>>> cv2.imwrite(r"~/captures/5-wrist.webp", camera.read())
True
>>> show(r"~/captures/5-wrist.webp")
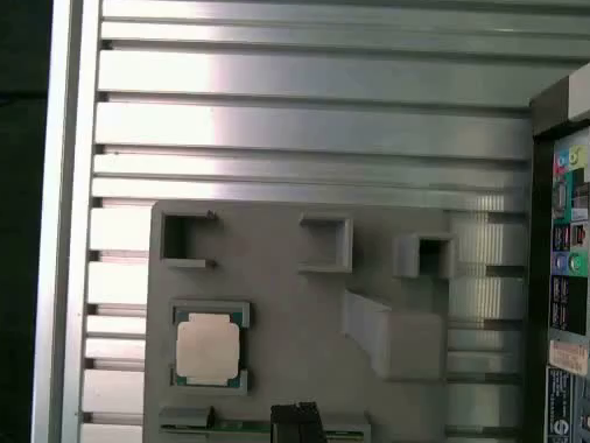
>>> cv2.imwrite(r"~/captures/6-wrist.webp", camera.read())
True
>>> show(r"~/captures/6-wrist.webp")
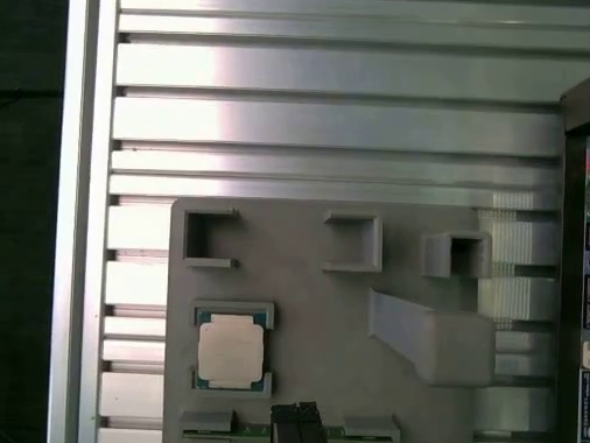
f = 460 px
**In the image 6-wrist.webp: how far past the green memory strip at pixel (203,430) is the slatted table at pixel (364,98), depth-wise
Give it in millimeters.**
51 millimetres

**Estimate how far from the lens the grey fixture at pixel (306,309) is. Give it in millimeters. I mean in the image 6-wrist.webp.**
323 millimetres

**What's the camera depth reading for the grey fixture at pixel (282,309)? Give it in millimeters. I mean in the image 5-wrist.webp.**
332 millimetres

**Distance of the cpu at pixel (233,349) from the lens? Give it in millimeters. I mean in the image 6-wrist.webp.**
303 millimetres

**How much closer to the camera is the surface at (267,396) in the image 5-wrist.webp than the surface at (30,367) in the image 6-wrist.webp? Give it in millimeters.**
787 millimetres

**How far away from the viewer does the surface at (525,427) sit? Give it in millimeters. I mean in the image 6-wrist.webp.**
332 millimetres

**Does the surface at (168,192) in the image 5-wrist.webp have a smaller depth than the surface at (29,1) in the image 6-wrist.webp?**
Yes

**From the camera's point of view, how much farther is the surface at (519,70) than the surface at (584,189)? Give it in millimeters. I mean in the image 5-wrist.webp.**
56 millimetres

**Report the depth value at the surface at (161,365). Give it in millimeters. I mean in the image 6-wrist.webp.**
321 millimetres

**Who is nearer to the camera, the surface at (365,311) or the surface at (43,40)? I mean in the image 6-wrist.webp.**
The surface at (365,311)

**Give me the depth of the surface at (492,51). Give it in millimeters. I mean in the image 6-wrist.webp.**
351 millimetres

